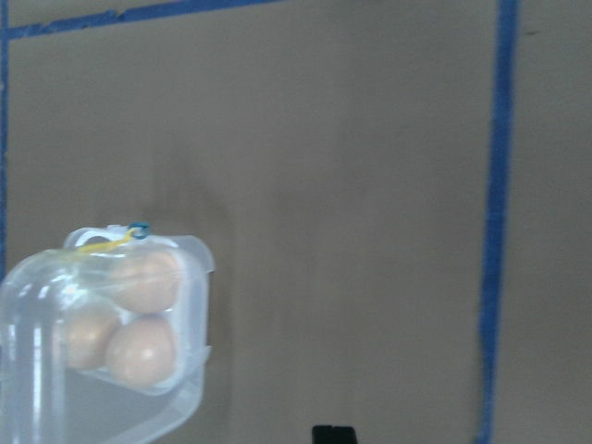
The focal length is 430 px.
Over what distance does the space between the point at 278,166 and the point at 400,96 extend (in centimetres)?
8.5

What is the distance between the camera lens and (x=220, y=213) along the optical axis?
0.294m

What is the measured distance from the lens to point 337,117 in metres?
0.260

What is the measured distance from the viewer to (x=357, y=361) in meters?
0.260

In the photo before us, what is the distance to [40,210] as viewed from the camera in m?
0.362

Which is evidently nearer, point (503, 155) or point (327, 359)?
point (503, 155)

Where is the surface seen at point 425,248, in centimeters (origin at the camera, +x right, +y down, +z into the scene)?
(7.3, 1.6, 24.3)

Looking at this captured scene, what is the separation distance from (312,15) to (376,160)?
3.92 inches

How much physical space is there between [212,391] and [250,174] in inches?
6.10

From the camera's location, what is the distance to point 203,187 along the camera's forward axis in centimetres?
29.9

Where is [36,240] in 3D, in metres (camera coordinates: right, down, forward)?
(-0.223, 0.017, 0.365)

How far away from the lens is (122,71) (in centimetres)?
32.3

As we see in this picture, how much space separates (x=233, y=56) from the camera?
286 millimetres

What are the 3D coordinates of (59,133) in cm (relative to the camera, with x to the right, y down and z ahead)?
(-19.5, -7.1, 35.0)

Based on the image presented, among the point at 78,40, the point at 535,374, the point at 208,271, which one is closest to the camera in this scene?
the point at 535,374

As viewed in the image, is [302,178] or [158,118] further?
[158,118]

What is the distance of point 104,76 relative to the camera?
1.080ft

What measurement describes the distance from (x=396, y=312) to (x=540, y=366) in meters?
0.078

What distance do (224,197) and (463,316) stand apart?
0.168 metres

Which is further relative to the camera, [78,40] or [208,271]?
[78,40]

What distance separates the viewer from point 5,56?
0.372m

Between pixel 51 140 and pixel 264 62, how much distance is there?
0.201 metres

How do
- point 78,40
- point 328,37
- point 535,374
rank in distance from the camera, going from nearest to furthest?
point 535,374 < point 328,37 < point 78,40
